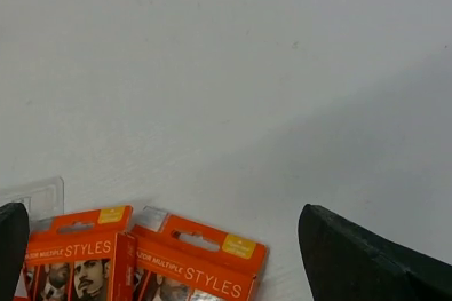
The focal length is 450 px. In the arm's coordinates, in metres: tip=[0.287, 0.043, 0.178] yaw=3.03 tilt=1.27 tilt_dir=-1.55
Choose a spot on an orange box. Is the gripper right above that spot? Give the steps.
Orange box: pixel (195, 292)
Spot straight below the gripper: (256, 267)
Offset right in the image ≈ -0.037 m
Offset up in the image ≈ -0.016 m
Image right, in the arm's axes = (cos(yaw), sin(yaw)) = (cos(3.03), sin(3.03)) = (-0.994, 0.111)
Image up, in the arm's axes = (-sin(yaw), cos(yaw)) = (-0.111, -0.994)
Move = offset right · image right + offset up · image up = -0.037 · (-0.994, 0.111) + (-0.016) · (-0.111, -0.994) = (0.039, 0.012) m
Target = tip + move = (0.287, 0.043) + (0.039, 0.012) = (0.326, 0.055) m
Distance to move = √(0.039² + 0.012²) = 0.041 m
Lined up (within 0.02 m)? 0.041 ≥ 0.02, so no
